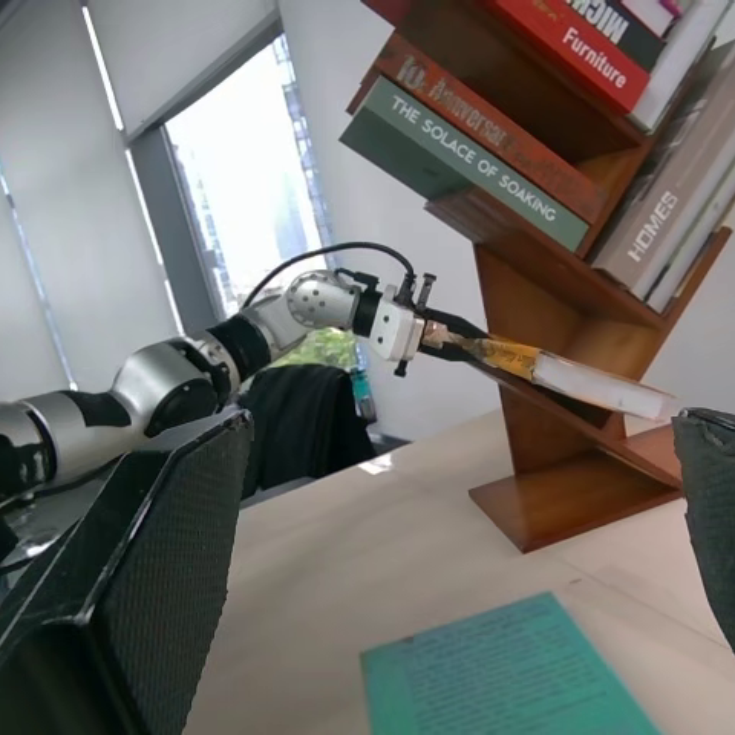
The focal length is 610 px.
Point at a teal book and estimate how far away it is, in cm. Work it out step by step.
Position in the image: (513, 669)
Edges: (362, 663), (605, 663)
Size in pixels = 605 - 362 = 243 px
Physical size ≈ 16.4 cm
Distance from the camera = focal length · physical size / size in pixels = 610 · 16.4 / 243 = 41.2 cm
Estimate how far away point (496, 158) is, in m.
0.484
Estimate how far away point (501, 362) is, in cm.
49.2
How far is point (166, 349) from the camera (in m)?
0.505
